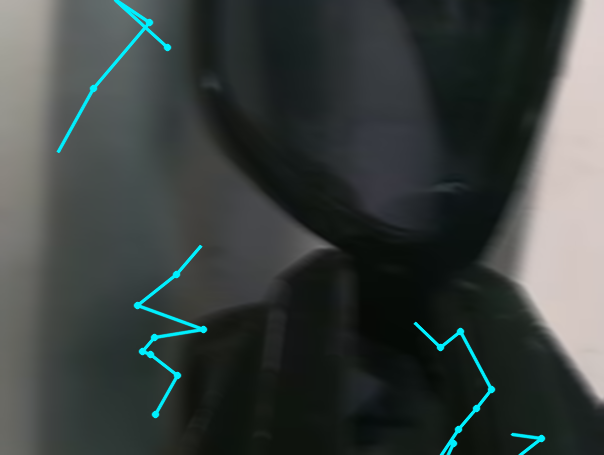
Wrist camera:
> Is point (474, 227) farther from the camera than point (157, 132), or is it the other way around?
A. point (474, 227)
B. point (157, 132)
B. point (157, 132)
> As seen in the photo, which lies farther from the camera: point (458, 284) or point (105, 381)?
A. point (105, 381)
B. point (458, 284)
A. point (105, 381)
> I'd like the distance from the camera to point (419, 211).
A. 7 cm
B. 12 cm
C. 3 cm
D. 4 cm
B. 12 cm
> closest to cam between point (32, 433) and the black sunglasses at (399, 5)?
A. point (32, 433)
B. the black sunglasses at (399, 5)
B. the black sunglasses at (399, 5)
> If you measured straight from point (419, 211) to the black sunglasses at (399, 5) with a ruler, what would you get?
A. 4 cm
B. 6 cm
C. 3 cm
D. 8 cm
C. 3 cm
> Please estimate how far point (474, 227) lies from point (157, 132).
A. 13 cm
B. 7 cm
B. 7 cm
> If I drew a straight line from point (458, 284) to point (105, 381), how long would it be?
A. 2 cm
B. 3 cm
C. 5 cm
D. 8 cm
D. 8 cm
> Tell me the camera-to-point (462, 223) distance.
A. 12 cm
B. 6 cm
A. 12 cm
